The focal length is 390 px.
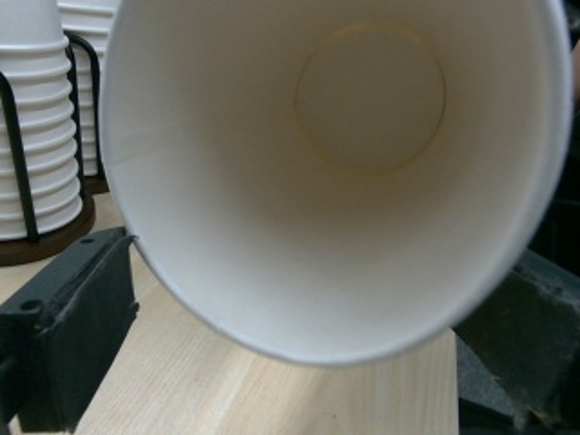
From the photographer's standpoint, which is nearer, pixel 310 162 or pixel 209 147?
pixel 209 147

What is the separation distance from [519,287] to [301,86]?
12.0 cm

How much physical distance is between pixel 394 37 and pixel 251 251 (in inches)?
3.99

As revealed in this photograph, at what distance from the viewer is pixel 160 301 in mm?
242

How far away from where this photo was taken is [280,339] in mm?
83

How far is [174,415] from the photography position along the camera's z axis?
18.2cm

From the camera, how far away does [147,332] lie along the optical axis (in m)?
0.220

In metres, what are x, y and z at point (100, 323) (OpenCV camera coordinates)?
(-0.040, 0.022, 0.079)

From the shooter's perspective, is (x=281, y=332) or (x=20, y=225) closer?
(x=281, y=332)

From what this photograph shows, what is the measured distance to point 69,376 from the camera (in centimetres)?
6.8

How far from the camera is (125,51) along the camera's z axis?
0.090 metres

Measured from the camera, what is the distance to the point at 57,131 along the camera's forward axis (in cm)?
23.7

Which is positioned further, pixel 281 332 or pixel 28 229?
pixel 28 229

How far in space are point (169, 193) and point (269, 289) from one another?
0.038m

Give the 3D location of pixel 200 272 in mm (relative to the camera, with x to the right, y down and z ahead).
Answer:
(-22, 13, 94)

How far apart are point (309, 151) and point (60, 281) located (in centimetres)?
12.3

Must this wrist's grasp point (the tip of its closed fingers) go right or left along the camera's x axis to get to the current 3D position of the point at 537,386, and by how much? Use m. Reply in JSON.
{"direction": "right", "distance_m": 0.044}

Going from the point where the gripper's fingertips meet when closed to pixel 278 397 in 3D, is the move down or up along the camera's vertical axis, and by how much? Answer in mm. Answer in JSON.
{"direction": "down", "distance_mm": 85}

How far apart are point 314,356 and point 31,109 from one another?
0.738ft

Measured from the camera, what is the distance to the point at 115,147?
92mm

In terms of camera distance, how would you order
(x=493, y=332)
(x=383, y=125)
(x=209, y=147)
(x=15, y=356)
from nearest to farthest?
(x=15, y=356), (x=493, y=332), (x=209, y=147), (x=383, y=125)

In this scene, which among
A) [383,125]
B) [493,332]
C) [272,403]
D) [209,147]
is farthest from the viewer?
[272,403]

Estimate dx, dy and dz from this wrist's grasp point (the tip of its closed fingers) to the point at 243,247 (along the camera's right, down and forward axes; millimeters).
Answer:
(-14, 1, 0)

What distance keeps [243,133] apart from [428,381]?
0.178m

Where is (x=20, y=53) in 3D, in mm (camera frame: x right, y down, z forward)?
(-145, -89, 200)

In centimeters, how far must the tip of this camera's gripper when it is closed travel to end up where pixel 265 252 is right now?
0.8

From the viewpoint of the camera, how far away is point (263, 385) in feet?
0.676
